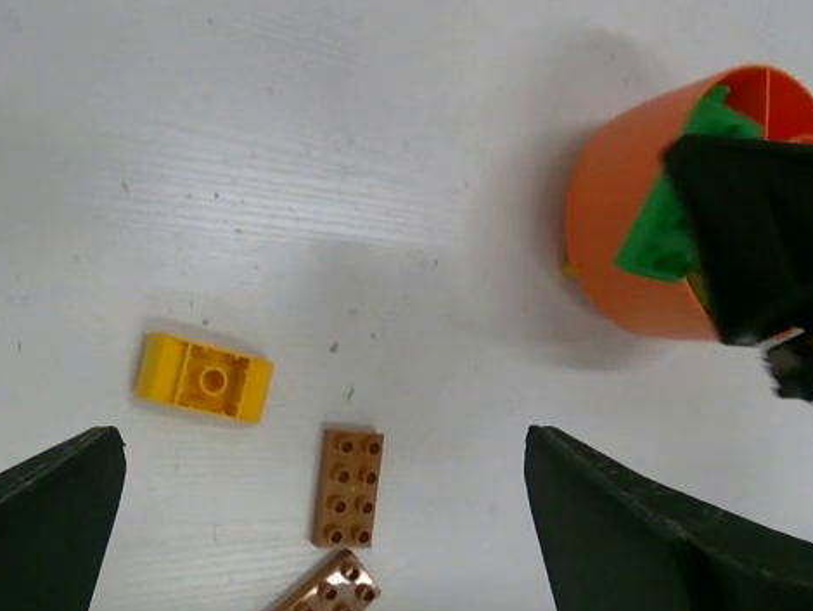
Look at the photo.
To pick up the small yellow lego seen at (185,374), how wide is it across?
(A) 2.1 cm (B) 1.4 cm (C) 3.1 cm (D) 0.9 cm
(C)
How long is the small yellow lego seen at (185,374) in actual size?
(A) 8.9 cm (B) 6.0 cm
(B)
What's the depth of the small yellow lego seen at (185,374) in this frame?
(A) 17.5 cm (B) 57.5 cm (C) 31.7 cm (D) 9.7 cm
(C)
